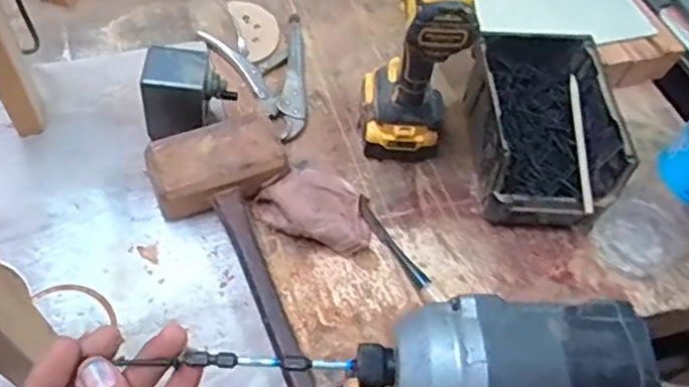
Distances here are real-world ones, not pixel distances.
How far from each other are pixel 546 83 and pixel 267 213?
34.6 centimetres

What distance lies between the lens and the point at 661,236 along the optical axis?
0.721m

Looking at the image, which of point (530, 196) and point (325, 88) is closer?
point (530, 196)

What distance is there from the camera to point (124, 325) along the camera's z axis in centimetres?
59.5

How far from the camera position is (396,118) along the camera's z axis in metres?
0.695

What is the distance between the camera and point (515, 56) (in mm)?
744

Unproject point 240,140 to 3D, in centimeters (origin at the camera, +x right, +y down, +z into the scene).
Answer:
(-11.6, -5.8, 65.6)

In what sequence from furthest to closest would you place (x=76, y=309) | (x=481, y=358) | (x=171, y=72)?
(x=171, y=72)
(x=76, y=309)
(x=481, y=358)

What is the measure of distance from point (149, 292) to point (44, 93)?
0.312 metres

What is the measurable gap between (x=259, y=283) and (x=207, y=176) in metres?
0.122

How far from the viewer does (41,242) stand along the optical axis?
617mm

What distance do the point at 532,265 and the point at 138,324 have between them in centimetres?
41.7

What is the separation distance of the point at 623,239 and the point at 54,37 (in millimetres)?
732

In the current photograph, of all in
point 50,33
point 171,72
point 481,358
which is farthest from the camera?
point 50,33

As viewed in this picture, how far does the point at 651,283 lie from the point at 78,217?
0.610 metres

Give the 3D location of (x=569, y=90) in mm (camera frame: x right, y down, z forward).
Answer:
(244, -117, 736)

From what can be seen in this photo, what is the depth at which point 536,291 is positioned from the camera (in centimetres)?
67.9

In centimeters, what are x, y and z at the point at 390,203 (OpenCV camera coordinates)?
(4.8, 1.0, 71.7)

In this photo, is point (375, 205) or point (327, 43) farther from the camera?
point (327, 43)

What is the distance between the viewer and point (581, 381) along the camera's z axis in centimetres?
25.9

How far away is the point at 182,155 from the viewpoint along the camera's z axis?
2.053ft

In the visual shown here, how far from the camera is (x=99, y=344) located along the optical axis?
275 millimetres

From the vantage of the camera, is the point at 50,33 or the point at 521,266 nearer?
the point at 521,266
